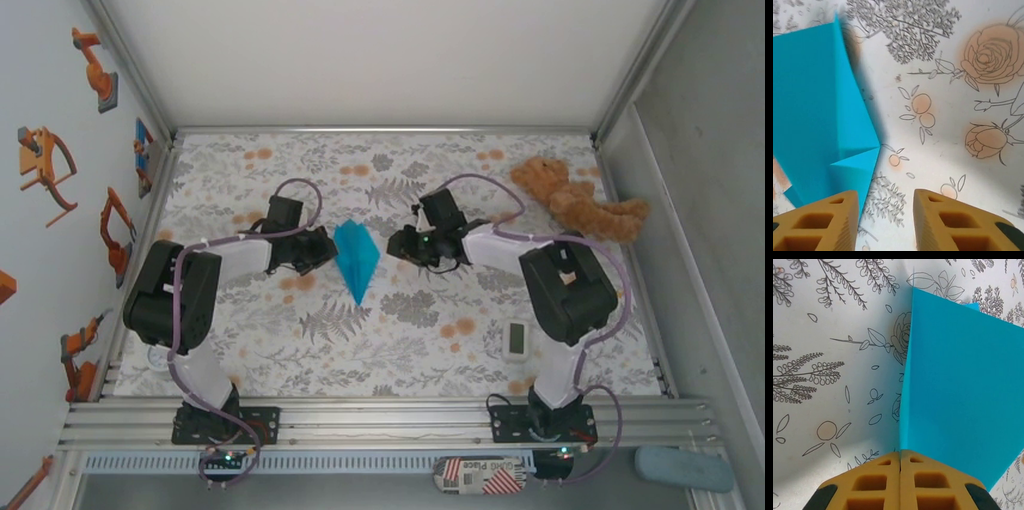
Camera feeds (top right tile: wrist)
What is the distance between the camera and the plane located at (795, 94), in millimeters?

approximately 130 millimeters

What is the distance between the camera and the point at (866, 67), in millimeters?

approximately 140 millimeters

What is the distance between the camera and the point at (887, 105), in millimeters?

approximately 134 millimeters

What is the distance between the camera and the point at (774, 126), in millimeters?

approximately 125 millimeters

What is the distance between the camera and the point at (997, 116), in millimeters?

approximately 98 millimeters

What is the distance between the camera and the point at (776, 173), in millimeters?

approximately 253 millimeters

